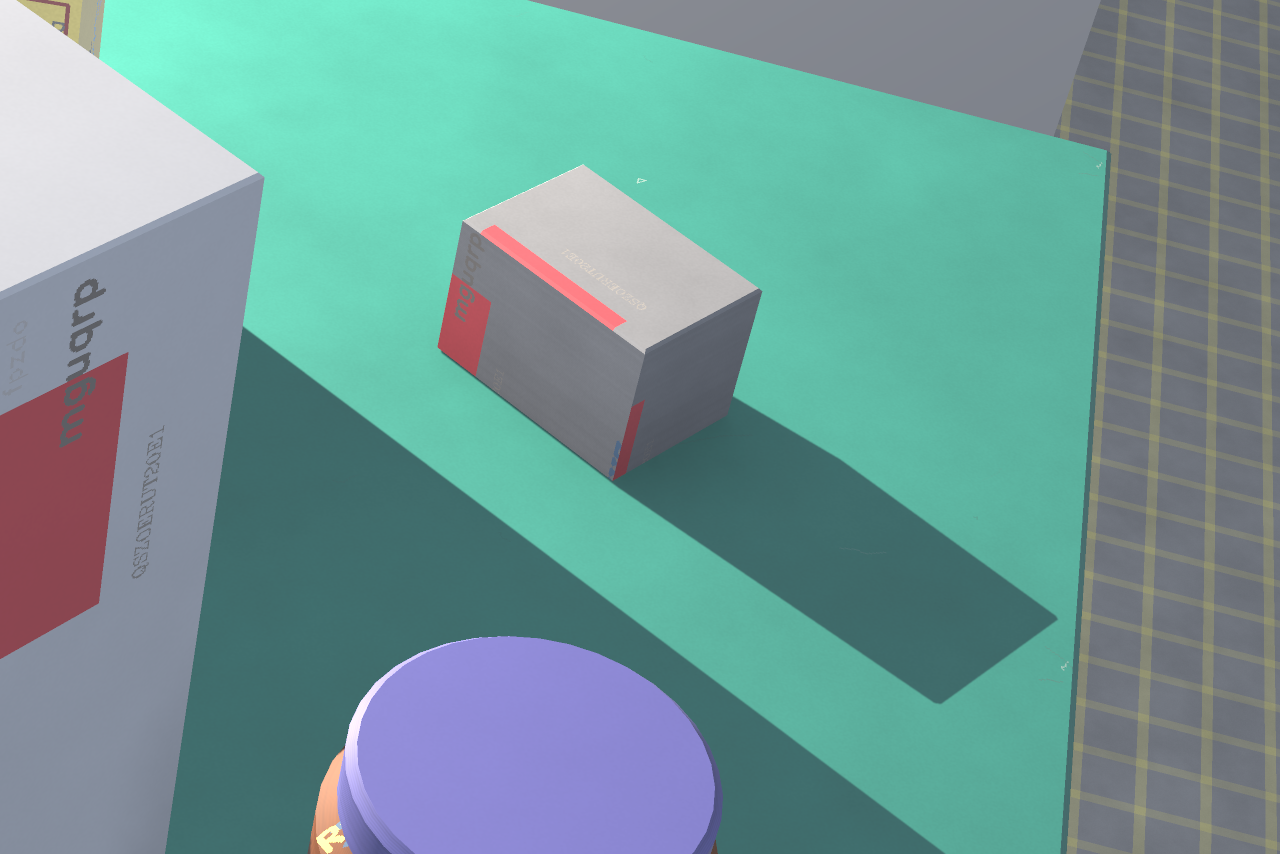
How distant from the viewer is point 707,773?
57.5 centimetres

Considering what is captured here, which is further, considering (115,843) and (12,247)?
(115,843)

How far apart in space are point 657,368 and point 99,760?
24.9 cm

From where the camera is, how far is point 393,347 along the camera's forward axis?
80.5 centimetres

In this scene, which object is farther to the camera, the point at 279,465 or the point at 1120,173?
the point at 1120,173

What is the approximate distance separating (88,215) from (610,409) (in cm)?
31.3

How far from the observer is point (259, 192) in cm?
48.7

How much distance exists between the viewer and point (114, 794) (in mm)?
559

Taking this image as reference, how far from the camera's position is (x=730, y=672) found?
735 mm

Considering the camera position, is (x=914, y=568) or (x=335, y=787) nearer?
(x=335, y=787)

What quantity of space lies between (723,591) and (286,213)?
0.579ft

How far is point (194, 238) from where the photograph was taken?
48.0cm

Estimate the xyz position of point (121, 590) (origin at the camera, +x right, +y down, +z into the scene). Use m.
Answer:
(-0.089, 0.028, 0.521)

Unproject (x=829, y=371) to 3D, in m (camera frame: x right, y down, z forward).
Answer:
(0.052, -0.015, 0.835)

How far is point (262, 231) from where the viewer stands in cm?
83.2

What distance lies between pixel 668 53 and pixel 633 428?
0.207m

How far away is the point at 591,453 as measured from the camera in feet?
2.562
